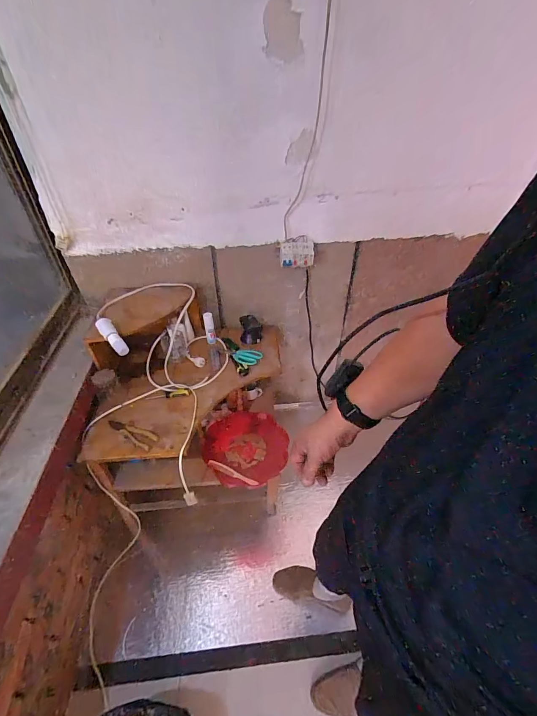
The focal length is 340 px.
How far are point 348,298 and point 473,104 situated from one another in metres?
0.62

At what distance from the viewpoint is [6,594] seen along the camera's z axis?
0.75 metres

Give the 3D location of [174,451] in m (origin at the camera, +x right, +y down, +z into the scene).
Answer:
(-0.252, 0.256, 0.906)

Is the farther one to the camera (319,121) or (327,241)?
(327,241)

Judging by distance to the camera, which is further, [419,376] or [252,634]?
[252,634]

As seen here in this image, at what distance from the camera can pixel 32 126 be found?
0.88 metres

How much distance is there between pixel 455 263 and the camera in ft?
4.01

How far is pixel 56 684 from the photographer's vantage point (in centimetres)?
77.1

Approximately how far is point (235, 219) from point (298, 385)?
748 millimetres

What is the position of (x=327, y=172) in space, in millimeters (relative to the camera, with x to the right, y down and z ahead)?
(169, -525, 996)

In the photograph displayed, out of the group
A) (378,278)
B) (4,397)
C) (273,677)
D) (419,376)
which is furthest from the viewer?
(378,278)

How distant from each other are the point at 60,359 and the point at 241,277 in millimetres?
614

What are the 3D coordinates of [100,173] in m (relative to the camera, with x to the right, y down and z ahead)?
(-0.458, -0.499, 0.957)

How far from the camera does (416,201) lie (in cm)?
109.2

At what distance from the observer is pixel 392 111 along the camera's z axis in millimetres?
920

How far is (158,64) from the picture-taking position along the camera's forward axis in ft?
2.45

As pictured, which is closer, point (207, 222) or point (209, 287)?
point (207, 222)

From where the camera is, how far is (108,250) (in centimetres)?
108.7

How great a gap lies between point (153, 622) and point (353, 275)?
1306 millimetres

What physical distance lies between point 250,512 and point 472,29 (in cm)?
151.0

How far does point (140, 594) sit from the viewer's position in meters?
1.03

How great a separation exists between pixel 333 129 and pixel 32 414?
3.453 feet

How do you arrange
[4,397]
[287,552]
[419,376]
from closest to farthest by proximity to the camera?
[419,376], [4,397], [287,552]
